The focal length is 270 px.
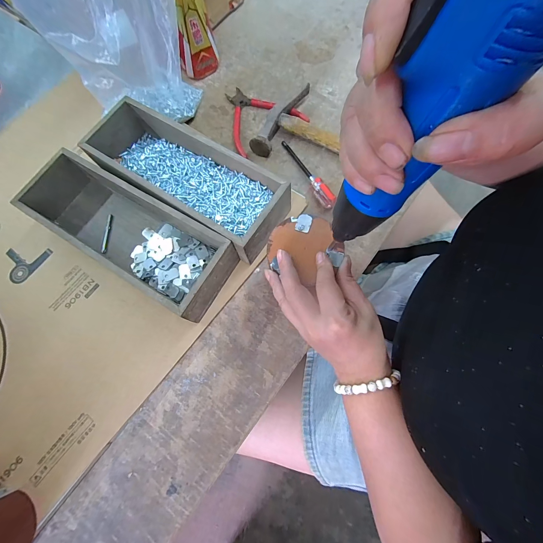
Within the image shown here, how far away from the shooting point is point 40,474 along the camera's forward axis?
0.971ft

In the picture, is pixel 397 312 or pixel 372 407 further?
pixel 397 312

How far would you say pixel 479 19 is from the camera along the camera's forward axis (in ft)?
0.258

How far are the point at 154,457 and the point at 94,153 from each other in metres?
0.390

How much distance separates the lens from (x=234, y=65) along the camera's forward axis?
1.634 ft

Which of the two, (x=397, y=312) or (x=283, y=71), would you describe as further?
(x=283, y=71)

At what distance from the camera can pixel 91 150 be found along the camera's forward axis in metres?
0.363

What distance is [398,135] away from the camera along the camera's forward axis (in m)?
0.112

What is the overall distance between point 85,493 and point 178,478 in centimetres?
11.0

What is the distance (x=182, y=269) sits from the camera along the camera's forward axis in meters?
0.352

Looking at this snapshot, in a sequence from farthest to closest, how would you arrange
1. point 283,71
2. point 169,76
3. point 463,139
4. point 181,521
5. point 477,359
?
point 283,71, point 169,76, point 181,521, point 477,359, point 463,139

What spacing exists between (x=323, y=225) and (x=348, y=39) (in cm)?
43.5

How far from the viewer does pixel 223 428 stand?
31.5 cm

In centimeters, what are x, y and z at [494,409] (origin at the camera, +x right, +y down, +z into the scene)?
(12.1, 7.5, 14.7)

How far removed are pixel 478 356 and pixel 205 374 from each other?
281 millimetres

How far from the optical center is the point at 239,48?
509mm

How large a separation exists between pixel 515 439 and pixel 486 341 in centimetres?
5.1

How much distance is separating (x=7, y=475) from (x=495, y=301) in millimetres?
504

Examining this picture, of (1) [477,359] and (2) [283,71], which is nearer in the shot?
(1) [477,359]

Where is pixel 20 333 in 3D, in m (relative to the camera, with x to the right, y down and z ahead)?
(-0.335, 0.084, 0.355)

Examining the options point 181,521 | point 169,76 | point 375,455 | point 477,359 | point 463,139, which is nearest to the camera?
point 463,139

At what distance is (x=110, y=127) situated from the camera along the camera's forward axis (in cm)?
39.2

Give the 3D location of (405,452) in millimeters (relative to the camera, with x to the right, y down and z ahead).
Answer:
(109, 148, 220)
